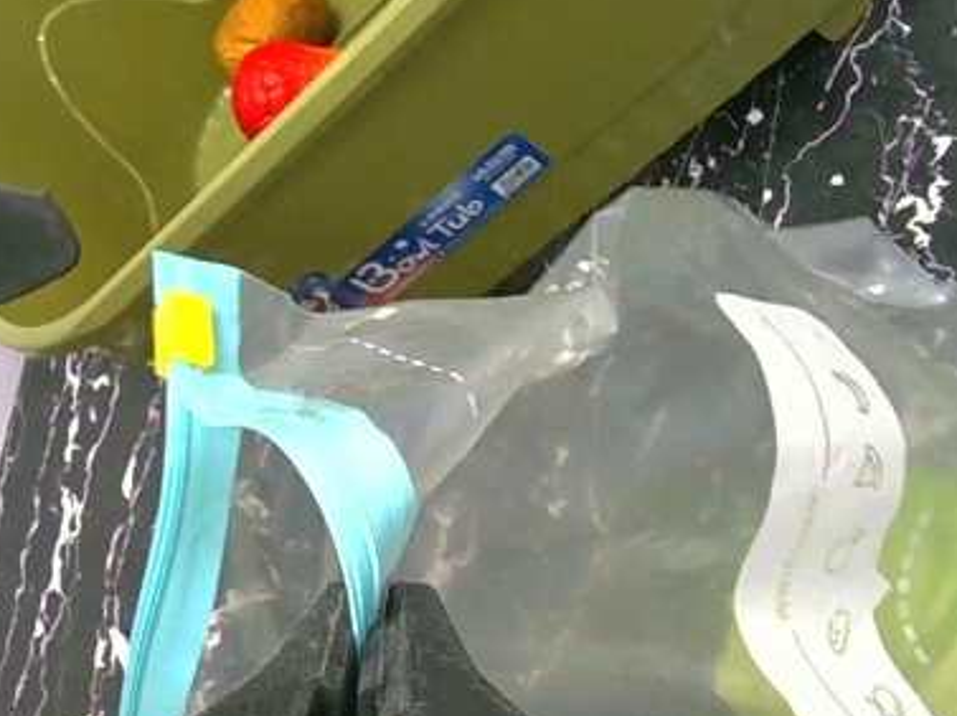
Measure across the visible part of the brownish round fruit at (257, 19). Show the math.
True size ≈ 5.7 cm
Endpoints: (218, 31), (322, 0)
Size in pixels = sqrt((322 - 218)^2 + (31 - 0)^2) = 109 px
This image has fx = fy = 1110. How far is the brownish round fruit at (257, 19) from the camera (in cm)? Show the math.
Distance = focal length * true size / size in pixels = 1110 * 5.7 / 109 = 58.0 cm
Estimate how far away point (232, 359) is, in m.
0.176
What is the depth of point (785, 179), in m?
0.416
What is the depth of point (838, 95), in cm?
41.0
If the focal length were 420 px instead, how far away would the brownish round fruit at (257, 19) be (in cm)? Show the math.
Distance = focal length * true size / size in pixels = 420 * 5.7 / 109 = 22.0 cm
